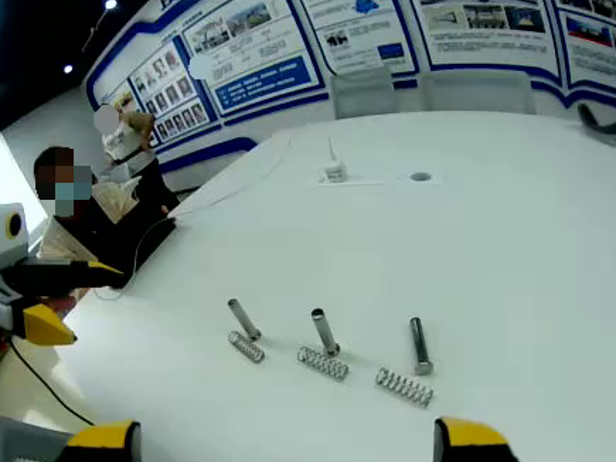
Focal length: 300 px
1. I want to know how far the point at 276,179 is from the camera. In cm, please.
The camera is 74.6 centimeters from the point at 276,179.
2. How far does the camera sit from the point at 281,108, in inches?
Around 98.6 inches.
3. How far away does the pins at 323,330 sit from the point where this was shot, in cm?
25.4 centimeters or so.
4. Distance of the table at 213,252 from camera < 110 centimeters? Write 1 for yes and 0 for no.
1
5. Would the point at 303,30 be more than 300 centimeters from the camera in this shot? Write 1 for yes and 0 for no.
0
